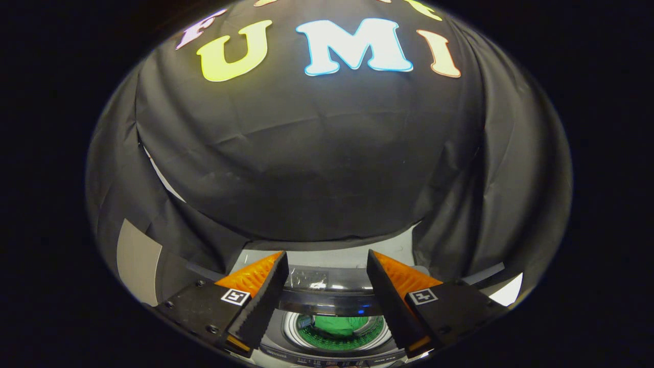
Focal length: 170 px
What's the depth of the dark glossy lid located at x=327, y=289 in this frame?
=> About 28.1 centimetres.
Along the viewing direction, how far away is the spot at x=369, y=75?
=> About 41.1 centimetres.
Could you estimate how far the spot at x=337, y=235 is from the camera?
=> About 103.4 centimetres.
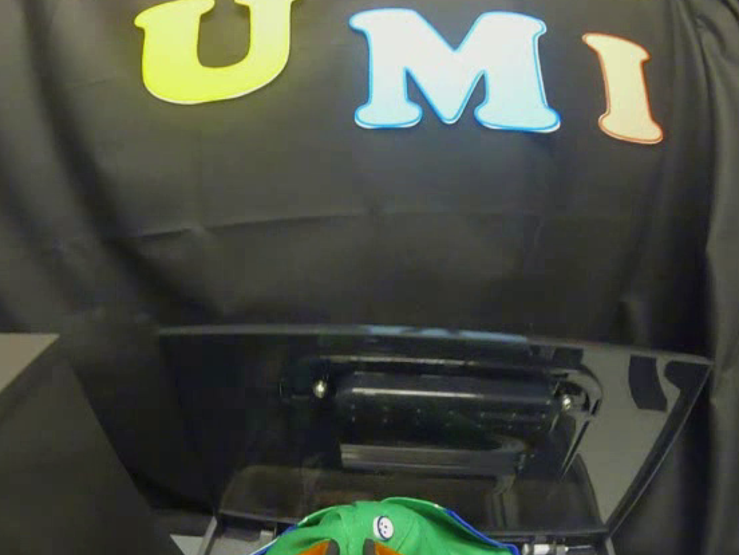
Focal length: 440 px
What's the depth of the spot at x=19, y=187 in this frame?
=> About 67.9 centimetres.
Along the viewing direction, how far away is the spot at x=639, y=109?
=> About 72.9 centimetres.
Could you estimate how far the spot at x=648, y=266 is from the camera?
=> About 84.0 centimetres.
